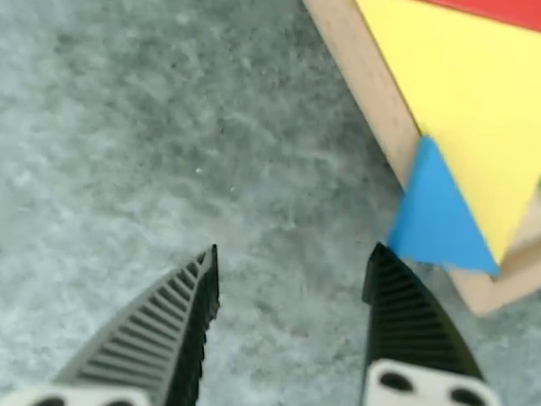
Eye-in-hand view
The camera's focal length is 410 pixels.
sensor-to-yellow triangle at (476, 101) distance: 113 millimetres
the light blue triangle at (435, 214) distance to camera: 123 millimetres
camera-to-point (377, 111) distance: 114 millimetres
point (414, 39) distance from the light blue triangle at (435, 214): 51 millimetres
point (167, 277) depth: 107 millimetres
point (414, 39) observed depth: 107 millimetres
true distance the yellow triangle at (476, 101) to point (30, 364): 176 millimetres
